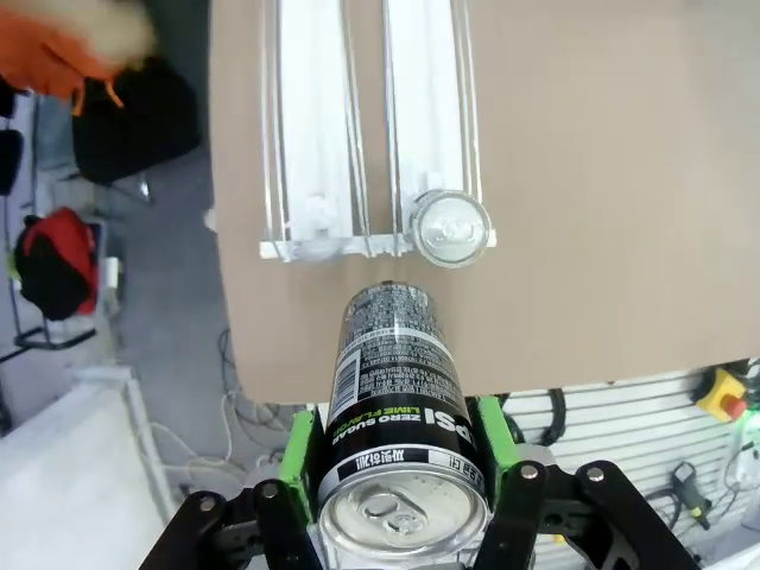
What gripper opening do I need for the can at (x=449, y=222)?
Approximately 5.8 centimetres.

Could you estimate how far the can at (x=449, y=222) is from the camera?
Close to 30.1 centimetres.

